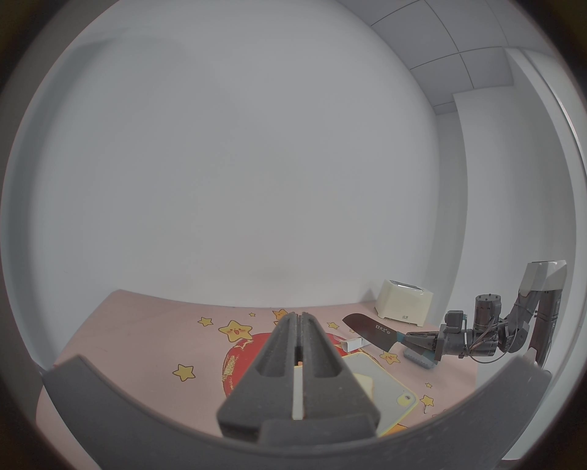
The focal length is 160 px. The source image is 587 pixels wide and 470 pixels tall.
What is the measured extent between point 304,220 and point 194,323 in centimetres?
43.5

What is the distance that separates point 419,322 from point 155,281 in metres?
0.985

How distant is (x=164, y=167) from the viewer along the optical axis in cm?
32.0

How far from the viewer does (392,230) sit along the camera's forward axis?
80.2cm

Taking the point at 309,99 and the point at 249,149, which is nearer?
the point at 249,149

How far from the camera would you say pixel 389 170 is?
732 millimetres

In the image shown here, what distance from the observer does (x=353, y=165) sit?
60.6 centimetres

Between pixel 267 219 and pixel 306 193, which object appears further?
pixel 306 193

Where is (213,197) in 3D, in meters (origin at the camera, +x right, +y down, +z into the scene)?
(-0.214, -0.098, 0.391)

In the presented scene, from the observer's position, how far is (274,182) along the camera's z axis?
0.465 meters

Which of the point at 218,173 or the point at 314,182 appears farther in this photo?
the point at 314,182

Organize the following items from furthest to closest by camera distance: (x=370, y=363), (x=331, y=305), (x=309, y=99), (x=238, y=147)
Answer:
(x=331, y=305)
(x=309, y=99)
(x=238, y=147)
(x=370, y=363)

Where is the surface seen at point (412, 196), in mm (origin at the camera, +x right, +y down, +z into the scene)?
(797, -251, 894)

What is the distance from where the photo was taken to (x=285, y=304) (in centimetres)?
53.3

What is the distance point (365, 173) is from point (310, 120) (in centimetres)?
33.0

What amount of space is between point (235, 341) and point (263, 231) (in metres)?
0.303

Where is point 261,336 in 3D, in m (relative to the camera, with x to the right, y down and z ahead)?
(-0.079, 0.253, 0.350)

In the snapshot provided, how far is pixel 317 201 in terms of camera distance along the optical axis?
0.543 metres

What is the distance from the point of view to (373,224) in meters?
0.706

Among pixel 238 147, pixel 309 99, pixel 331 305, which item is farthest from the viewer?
pixel 331 305

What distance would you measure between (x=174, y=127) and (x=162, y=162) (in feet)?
0.342

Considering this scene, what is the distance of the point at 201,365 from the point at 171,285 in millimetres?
247

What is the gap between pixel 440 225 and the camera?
1.196m
